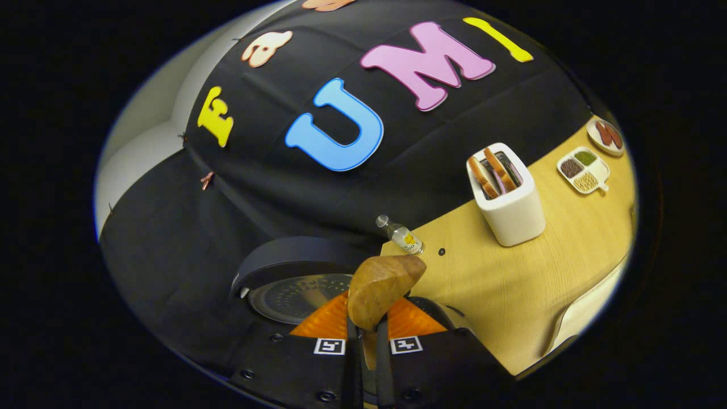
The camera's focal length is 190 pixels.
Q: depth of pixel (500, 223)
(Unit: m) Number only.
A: 0.283
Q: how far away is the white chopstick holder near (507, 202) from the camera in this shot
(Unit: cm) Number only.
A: 24.3
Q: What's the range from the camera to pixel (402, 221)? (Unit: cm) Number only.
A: 71.2
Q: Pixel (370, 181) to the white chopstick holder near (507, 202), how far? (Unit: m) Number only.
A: 0.488
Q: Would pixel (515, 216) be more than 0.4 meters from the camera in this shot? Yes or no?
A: no
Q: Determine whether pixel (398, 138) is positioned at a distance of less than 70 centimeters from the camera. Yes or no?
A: yes
